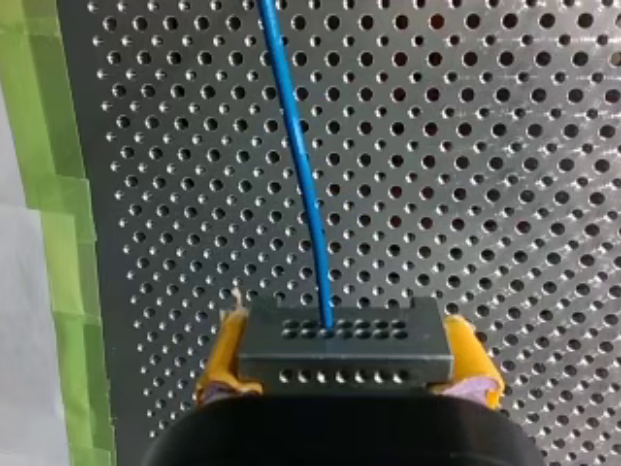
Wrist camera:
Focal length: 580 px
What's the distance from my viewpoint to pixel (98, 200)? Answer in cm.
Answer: 41.9 centimetres
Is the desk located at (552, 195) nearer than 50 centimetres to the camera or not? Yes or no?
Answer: yes
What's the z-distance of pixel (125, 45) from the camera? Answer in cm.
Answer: 37.8 centimetres
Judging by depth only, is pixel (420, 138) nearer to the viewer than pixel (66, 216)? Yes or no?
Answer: yes
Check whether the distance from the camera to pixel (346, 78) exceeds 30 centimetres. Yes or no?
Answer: yes
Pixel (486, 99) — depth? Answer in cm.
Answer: 34.3 centimetres
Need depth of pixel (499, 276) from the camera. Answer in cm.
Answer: 37.7 centimetres
